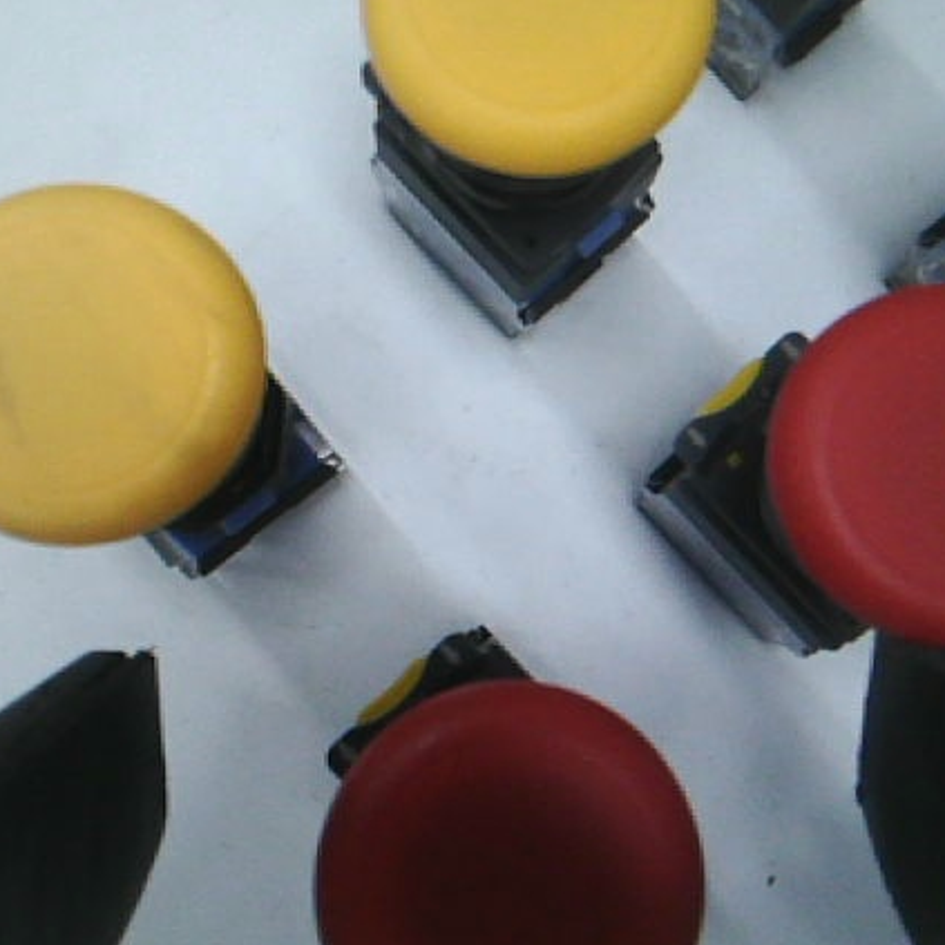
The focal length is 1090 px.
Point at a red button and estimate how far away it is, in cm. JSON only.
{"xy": [512, 870], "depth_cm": 10.6}
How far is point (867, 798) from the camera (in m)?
0.116
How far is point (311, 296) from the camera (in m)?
0.188
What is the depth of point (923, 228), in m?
0.195
